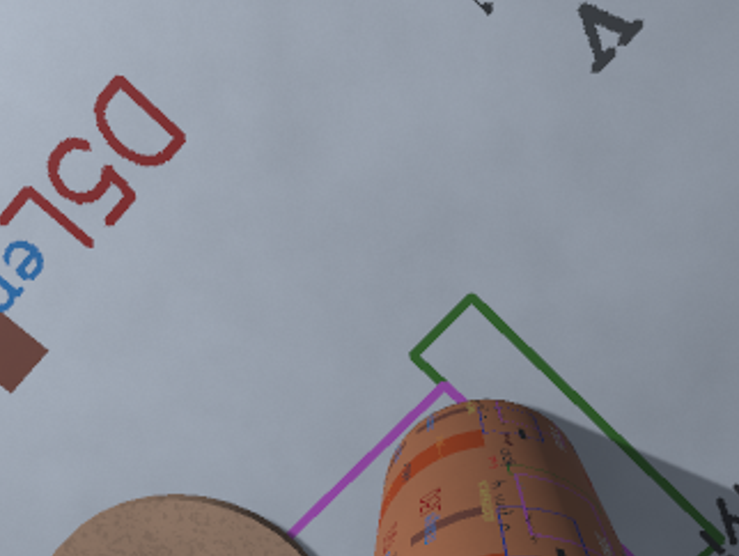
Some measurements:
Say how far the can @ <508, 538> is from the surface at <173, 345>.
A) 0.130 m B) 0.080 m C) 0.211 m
A
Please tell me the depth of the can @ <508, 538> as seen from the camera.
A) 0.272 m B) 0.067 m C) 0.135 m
C
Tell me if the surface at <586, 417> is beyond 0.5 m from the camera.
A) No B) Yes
A
